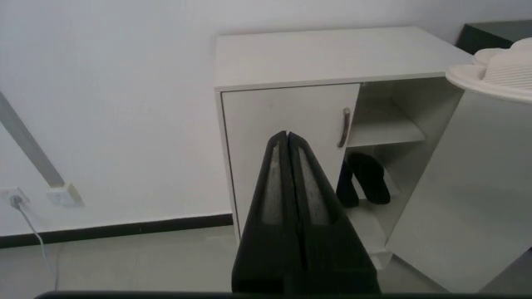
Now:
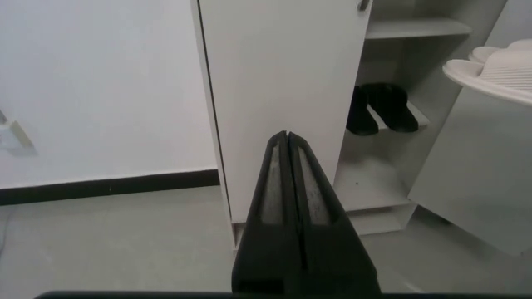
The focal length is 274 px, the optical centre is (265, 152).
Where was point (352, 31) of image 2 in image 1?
[335, 161]
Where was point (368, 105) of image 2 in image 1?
[353, 177]
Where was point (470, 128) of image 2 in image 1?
[426, 208]
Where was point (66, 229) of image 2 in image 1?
[108, 265]
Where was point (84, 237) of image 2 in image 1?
[123, 272]
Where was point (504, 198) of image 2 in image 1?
[451, 259]
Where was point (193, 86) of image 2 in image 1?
[213, 157]
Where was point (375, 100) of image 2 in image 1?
[358, 173]
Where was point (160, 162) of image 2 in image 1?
[183, 209]
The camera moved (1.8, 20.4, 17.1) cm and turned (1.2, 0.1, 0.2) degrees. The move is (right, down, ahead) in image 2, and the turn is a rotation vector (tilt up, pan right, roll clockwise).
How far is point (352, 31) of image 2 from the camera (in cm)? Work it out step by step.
In image 1: (335, 161)
Lens distortion: small
Corrected for the turn = (335, 161) rotated by (-1.2, -0.1, -0.2) degrees = (335, 167)
Disparity in y = 167 - 31 = 136 px
Pixels from centre = 167 - 152 = 15 px
Depth = (focal length · move down - pixels from centre · move ahead) / disparity = (274 · 20.4 - 15 · 17.1) / 136 = (5589.6 - 256.5) / 136 = 5333.1 / 136 = 39.2 cm
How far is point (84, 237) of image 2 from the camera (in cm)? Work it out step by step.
In image 1: (123, 272)
Lens distortion: small
Corrected for the turn = (123, 272) rotated by (-1.2, -0.1, -0.2) degrees = (121, 280)
Disparity in y = 280 - 237 = 43 px
Pixels from centre = 280 - 152 = 128 px
Depth = (focal length · move down - pixels from centre · move ahead) / disparity = (274 · 20.4 - 128 · 17.1) / 43 = (5589.6 - 2188.8) / 43 = 3400.8 / 43 = 79.1 cm
